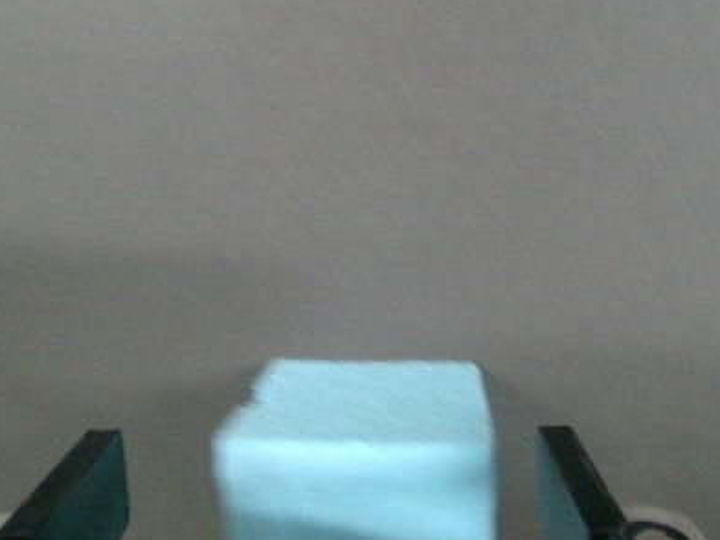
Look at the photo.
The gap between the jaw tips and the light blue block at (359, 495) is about 10 mm.
